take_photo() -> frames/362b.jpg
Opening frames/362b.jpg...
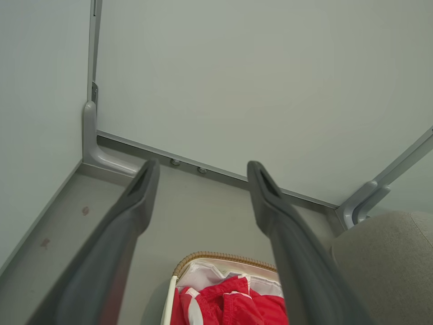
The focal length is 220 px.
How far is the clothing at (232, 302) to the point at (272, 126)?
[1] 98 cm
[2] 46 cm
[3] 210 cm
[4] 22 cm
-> 2
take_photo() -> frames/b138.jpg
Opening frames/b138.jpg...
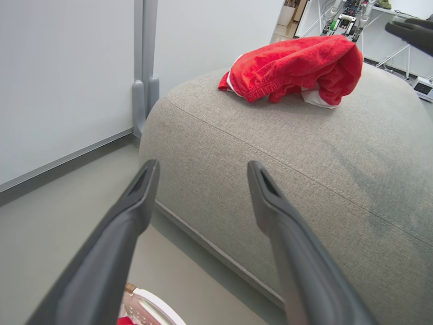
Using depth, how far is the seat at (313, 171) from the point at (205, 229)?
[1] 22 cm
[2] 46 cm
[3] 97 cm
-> 1
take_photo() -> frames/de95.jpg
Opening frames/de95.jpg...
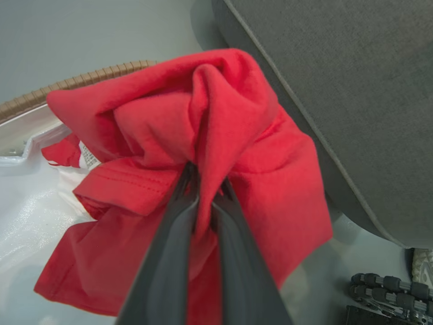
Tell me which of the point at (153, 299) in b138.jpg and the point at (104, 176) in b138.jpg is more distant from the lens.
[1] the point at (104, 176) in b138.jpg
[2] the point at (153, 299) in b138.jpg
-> 1
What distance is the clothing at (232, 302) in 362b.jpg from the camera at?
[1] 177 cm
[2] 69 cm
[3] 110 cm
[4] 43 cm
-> 4
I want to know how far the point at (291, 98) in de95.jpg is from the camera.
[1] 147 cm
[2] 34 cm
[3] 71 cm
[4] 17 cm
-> 2
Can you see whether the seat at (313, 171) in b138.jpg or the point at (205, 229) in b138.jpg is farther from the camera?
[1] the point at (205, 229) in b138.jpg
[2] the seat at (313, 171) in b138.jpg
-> 1
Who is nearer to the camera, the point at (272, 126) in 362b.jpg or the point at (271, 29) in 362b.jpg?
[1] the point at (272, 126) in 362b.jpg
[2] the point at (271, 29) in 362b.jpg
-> 2
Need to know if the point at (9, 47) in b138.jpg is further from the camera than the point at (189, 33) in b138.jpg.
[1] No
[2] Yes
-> 1
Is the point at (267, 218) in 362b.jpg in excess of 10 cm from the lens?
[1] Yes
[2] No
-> 2
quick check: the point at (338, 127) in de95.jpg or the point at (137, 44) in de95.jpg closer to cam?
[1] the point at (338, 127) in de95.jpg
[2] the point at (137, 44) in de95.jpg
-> 1
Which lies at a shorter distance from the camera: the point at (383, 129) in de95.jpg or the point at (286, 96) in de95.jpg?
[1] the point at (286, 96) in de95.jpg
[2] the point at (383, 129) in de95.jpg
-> 2
